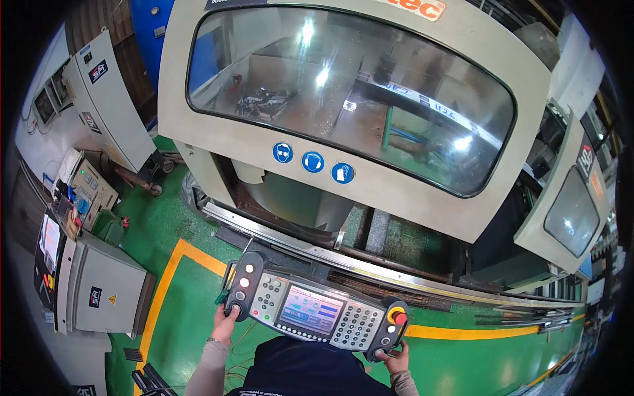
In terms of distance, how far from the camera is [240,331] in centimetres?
117.2

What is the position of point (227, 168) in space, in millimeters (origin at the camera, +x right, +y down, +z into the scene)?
(-535, -176, 1050)

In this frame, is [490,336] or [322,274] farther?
[490,336]

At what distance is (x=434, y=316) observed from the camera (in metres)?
1.38

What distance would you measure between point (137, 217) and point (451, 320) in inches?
134.99

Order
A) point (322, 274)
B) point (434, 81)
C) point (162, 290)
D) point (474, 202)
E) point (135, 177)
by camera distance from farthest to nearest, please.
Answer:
1. point (434, 81)
2. point (135, 177)
3. point (162, 290)
4. point (322, 274)
5. point (474, 202)

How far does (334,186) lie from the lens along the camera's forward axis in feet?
1.39

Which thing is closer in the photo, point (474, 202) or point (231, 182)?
point (474, 202)

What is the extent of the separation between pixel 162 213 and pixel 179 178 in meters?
0.44

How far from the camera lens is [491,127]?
125.1 cm

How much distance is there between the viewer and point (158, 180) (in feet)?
5.20

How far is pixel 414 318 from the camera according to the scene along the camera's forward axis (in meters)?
1.36

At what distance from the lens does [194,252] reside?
143.6cm

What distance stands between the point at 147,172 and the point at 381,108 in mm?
2028

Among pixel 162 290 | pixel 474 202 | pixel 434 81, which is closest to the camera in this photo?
pixel 474 202

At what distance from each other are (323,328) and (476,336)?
1952mm

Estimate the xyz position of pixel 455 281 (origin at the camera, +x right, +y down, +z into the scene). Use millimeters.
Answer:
(882, 540, 1059)

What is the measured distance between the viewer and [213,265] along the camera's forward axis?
1391mm

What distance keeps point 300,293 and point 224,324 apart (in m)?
0.24

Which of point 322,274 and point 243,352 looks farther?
point 243,352

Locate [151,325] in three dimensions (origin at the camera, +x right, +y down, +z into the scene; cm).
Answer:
(-159.7, 117.2, 110.1)

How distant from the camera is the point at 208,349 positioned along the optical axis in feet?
1.14

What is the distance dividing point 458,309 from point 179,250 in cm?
265.9
